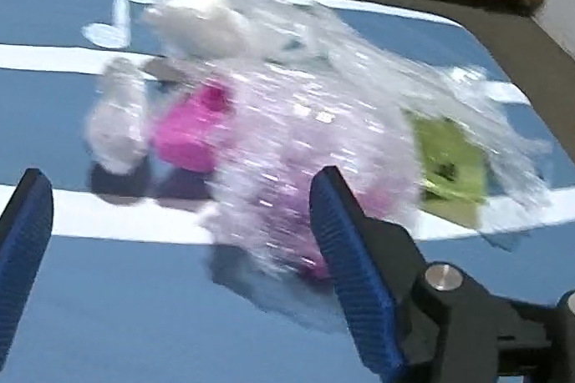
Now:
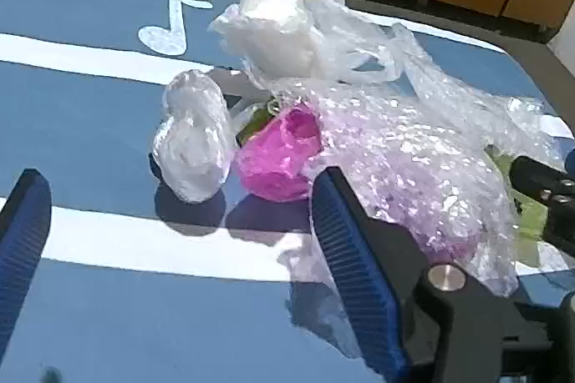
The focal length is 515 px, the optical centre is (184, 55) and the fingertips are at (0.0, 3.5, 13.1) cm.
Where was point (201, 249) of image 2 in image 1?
[132, 218]
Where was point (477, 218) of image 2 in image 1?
[372, 174]
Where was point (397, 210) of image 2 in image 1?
[295, 171]
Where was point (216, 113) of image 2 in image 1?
[136, 95]
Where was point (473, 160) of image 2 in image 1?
[368, 122]
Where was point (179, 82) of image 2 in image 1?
[108, 70]
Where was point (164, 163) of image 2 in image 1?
[91, 141]
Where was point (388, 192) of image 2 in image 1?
[286, 154]
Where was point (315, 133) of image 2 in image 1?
[224, 105]
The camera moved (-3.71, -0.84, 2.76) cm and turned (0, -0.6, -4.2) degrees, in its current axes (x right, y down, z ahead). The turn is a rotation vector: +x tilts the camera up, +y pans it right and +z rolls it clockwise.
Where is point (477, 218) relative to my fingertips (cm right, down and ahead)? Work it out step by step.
Same point in image 1: (372, 174)
Lens distortion: too large to triangulate
Depth by eye ≈ 16.0 cm
Right of the camera ≈ 10.7 cm
Down from the camera ≈ 6.0 cm
Offset = (right, down, depth) − fingertips = (10.7, 6.0, 16.0) − (0.0, 3.5, 13.1) = (10.7, 2.5, 2.9) cm
If I closed now, would that point be between the fingertips? no
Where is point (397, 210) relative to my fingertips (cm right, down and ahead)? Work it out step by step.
Same point in image 1: (295, 171)
Lens distortion: too large to triangulate
Depth by eye ≈ 17.7 cm
Right of the camera ≈ 8.1 cm
Down from the camera ≈ 5.9 cm
Offset = (right, down, depth) − fingertips = (8.1, 5.9, 17.7) − (0.0, 3.5, 13.1) = (8.1, 2.4, 4.6) cm
If I closed now, would that point be between the fingertips? no
